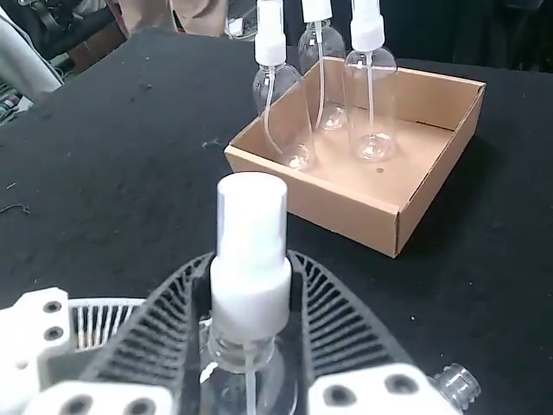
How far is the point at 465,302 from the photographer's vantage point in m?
0.24

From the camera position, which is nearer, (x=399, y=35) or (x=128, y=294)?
(x=128, y=294)

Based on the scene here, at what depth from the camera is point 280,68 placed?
0.29 metres

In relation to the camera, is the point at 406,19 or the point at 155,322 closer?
the point at 155,322

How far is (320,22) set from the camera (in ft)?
0.97

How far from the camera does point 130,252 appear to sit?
0.31 metres

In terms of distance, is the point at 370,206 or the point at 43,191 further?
the point at 43,191

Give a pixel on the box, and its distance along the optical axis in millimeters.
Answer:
(407, 203), 238 millimeters

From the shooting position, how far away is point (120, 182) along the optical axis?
0.37m

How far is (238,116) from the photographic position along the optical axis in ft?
1.32

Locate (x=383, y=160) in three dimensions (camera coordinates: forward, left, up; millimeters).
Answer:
(321, -82, 39)

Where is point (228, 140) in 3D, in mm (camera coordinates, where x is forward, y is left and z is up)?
(379, 54, 65)

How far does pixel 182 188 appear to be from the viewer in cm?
35.0

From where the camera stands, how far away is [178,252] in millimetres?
305

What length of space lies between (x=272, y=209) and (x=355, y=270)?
0.17 m

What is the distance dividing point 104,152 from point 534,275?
39.1 cm

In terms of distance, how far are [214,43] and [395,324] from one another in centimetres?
42.5

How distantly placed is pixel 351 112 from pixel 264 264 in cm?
22.5
